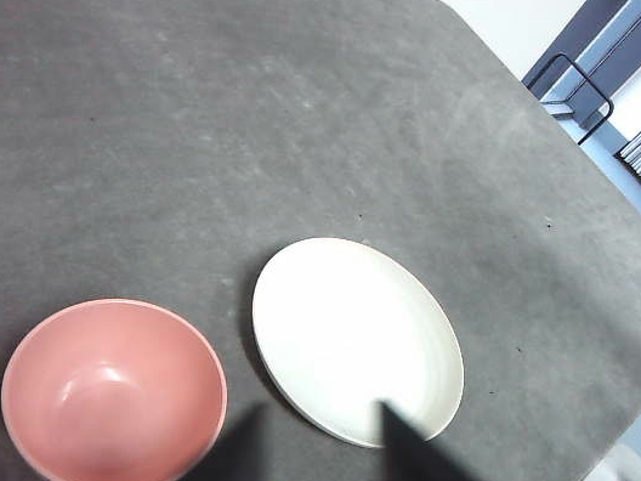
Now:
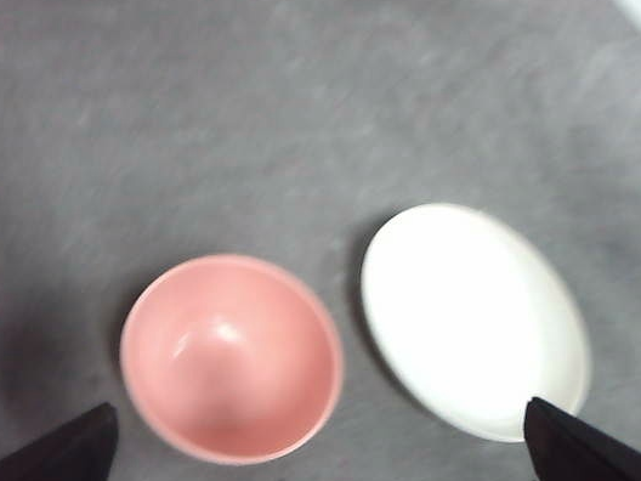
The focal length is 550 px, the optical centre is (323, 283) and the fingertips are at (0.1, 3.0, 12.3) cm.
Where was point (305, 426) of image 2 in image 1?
[195, 453]
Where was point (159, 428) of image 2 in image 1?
[44, 474]
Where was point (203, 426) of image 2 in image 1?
[91, 468]
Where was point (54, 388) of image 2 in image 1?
out of view
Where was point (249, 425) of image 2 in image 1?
[140, 461]
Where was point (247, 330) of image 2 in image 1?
[136, 370]
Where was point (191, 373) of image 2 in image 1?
[77, 418]
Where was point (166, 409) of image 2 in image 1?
[51, 455]
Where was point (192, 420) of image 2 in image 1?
[79, 463]
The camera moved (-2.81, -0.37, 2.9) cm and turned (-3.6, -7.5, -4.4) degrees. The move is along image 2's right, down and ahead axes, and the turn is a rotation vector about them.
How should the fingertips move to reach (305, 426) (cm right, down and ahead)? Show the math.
Same point in image 1: (195, 453)
Lens distortion: small
With the camera's turn undone = (195, 453) rotated by (3.6, 7.5, 4.4) degrees = (260, 405)
Shift in x = 260 - 305 = -45 px
Pixels from centre = 260 - 323 = -63 px
Depth = (focal length · move right - pixels from centre · move ahead) / shift = (550 · (-2.81) - (-63) · 2.9) / (-45) = (-1545.5 - (-182.7)) / (-45) = -1362.8 / (-45) = 30.3 cm
Right of the camera = (x - centre x) · depth / focal length = (305 - 323) · 30.3 / 550 = -1.0 cm
Down from the camera = (y - centre y) · depth / focal length = (426 - 283) · 30.3 / 550 = 7.9 cm
From the fingertips = (right, down, depth) - fingertips = (-1.0, 7.9, 30.3) - (0.1, 3.0, 12.3) = (-1.1, 4.9, 18.0) cm
Is that point where the fingertips would close? no
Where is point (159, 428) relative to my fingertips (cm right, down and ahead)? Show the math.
Same point in image 1: (44, 474)
Lens distortion: small
With the camera's turn undone = (44, 474) rotated by (3.6, 7.5, 4.4) degrees = (122, 409)
Shift in x = 122 - 159 = -37 px
Pixels from centre = 122 - 323 = -201 px
Depth = (focal length · move right - pixels from centre · move ahead) / shift = (550 · (-2.81) - (-201) · 2.9) / (-37) = (-1545.5 - (-582.9)) / (-37) = -962.6 / (-37) = 26.0 cm
Right of the camera = (x - centre x) · depth / focal length = (159 - 323) · 26.0 / 550 = -7.8 cm
Down from the camera = (y - centre y) · depth / focal length = (428 - 283) · 26.0 / 550 = 6.9 cm
From the fingertips = (right, down, depth) - fingertips = (-7.8, 6.9, 26.0) - (0.1, 3.0, 12.3) = (-7.9, 3.9, 13.7) cm
Is that point where the fingertips would close? no
